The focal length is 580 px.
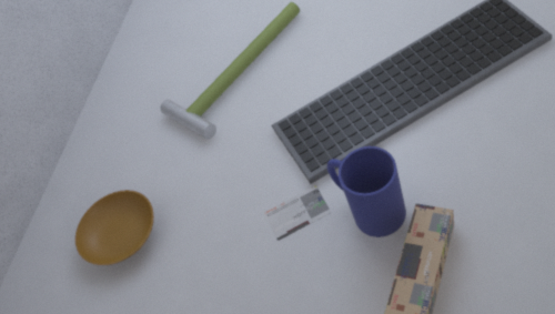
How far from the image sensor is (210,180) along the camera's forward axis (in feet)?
2.997

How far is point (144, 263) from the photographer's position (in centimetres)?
86.0

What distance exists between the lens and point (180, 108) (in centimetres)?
98.6

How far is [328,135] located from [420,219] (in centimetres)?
21.5

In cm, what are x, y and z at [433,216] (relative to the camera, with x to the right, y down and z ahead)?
(19.7, 7.5, 71.9)

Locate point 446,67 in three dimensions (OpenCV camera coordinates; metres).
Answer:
(0.261, -0.139, 0.888)

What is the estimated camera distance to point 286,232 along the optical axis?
0.818 metres

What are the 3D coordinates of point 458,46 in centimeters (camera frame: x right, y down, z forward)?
(28.4, -17.3, 90.1)

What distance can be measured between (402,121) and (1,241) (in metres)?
0.633

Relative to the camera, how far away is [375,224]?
744mm

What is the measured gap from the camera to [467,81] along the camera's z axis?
0.860 metres

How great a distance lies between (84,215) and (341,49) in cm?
49.1

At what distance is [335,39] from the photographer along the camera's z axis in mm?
1011

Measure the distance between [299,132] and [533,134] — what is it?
341 millimetres

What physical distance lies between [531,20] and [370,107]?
288 mm

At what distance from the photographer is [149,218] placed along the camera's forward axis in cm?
89.0

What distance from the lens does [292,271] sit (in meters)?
0.782
